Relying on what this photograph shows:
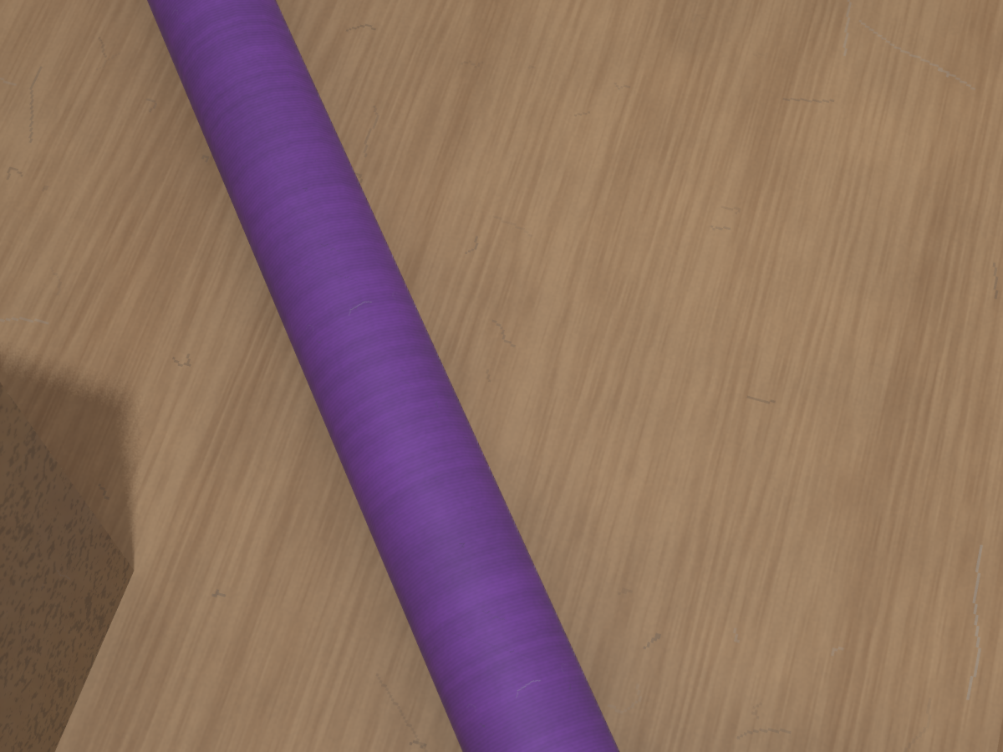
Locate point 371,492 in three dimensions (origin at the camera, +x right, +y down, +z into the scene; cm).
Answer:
(-2.3, 2.1, 29.0)

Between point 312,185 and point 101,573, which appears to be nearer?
point 101,573

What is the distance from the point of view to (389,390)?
293 mm

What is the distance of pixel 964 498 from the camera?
312mm

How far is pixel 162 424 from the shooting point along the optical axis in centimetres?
31.7

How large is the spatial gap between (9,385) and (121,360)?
0.02m

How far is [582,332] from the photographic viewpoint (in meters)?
0.33

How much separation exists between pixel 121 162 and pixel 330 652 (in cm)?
11.6

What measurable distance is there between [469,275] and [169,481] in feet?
0.24

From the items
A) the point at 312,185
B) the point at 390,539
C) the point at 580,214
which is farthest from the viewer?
the point at 580,214

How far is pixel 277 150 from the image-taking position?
1.025 feet

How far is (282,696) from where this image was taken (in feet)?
0.97

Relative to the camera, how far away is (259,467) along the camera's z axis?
1.029 feet

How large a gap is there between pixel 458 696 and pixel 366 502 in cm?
4.0

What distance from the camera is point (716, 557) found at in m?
0.31

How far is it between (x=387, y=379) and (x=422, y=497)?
2.4cm

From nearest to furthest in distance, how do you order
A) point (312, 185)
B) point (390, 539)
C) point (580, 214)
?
point (390, 539) → point (312, 185) → point (580, 214)

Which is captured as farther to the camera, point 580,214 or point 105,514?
point 580,214

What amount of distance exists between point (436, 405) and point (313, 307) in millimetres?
30

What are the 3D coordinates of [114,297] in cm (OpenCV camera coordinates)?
(-7.9, -1.6, 32.8)

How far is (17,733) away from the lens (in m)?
0.27

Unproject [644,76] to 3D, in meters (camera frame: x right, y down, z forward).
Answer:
(0.031, -0.065, 0.350)

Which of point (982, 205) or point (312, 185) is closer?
point (312, 185)
